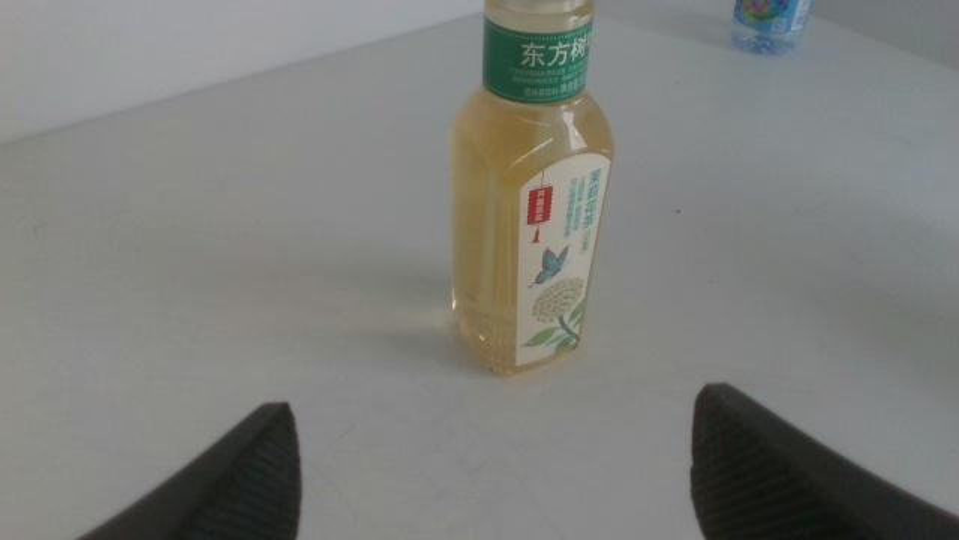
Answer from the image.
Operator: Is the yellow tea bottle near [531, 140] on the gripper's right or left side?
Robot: right
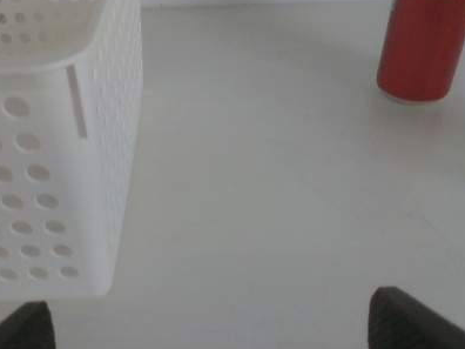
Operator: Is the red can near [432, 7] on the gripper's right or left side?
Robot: right
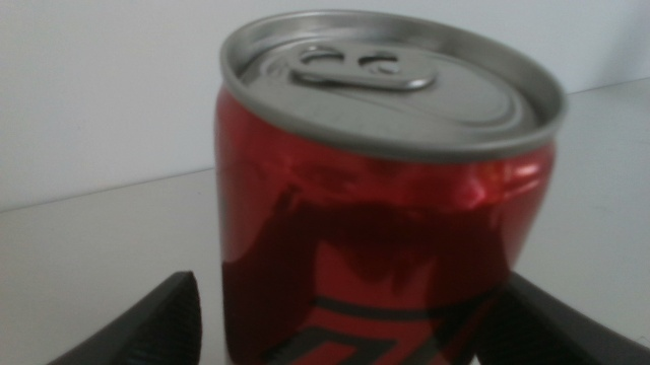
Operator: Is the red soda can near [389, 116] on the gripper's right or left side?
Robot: right
